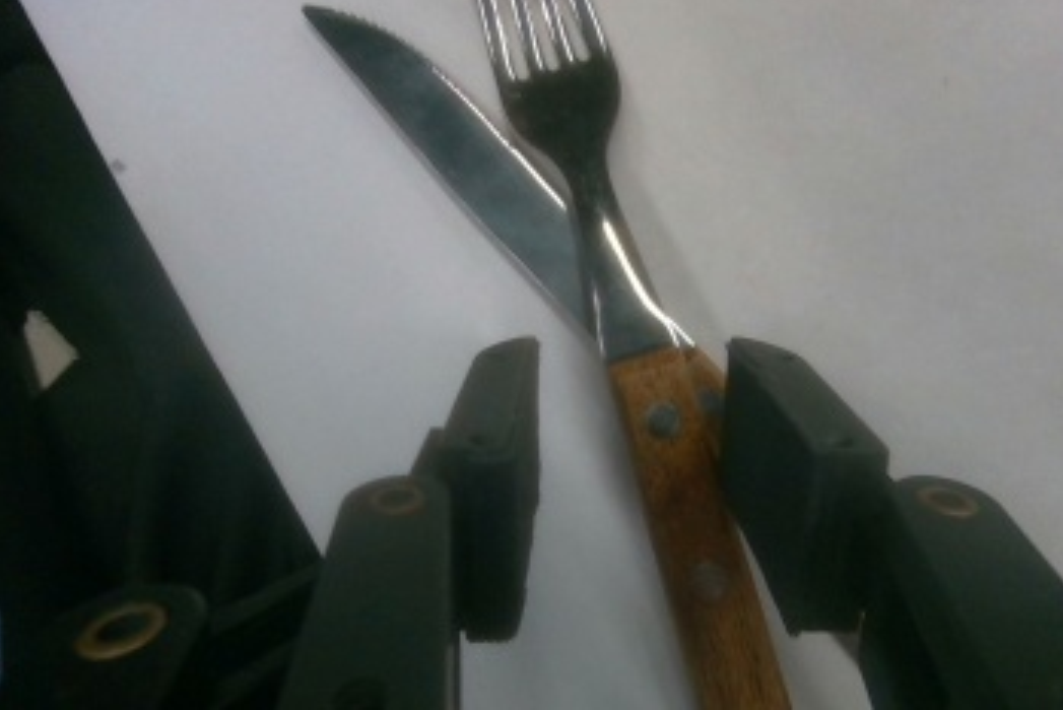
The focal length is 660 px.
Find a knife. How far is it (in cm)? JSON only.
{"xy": [449, 135], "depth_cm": 13.4}
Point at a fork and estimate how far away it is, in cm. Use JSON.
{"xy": [568, 117], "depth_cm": 13.3}
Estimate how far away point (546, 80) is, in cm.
13.4
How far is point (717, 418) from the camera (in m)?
0.102
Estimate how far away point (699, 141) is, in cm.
13.3
